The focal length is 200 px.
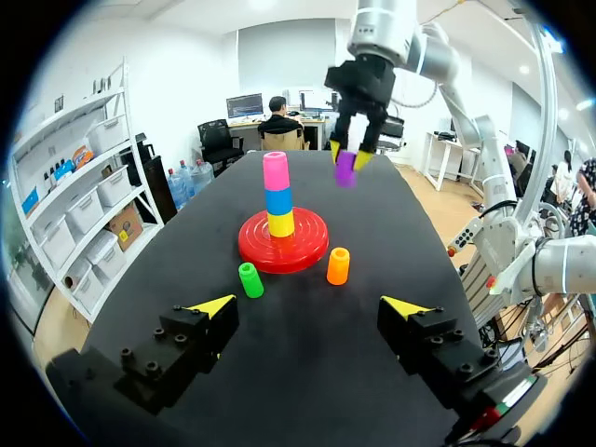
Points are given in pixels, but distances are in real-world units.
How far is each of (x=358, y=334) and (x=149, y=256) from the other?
1.440 feet

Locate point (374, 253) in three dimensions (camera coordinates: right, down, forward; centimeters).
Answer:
(12.5, 4.8, 34.5)

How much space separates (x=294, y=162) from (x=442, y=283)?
0.663 metres

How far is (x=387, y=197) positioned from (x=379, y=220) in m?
0.126

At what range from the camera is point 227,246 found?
0.365 metres

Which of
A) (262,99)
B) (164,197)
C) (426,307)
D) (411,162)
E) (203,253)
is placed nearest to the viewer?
(426,307)

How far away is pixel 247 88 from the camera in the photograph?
8.924 feet

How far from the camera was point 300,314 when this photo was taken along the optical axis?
0.827 feet

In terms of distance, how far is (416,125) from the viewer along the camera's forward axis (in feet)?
8.703

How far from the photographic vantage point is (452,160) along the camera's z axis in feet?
8.328

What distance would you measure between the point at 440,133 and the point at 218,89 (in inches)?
135.42

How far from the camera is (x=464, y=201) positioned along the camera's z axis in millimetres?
2177

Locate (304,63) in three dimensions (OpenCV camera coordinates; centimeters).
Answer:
(-3.6, -269.6, 239.8)

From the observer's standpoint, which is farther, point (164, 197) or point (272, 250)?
point (164, 197)

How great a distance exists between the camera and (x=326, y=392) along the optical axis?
0.163 metres

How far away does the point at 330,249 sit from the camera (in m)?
0.358

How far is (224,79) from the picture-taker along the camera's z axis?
2.356 meters

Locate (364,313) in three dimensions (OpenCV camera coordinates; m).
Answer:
(0.081, 0.120, 0.249)

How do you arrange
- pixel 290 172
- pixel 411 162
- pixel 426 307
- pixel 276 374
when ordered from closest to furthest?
pixel 276 374, pixel 426 307, pixel 290 172, pixel 411 162

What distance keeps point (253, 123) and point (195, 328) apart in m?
2.758

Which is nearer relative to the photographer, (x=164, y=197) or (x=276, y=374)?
(x=276, y=374)

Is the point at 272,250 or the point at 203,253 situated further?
the point at 203,253

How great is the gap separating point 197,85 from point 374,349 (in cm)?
315.9
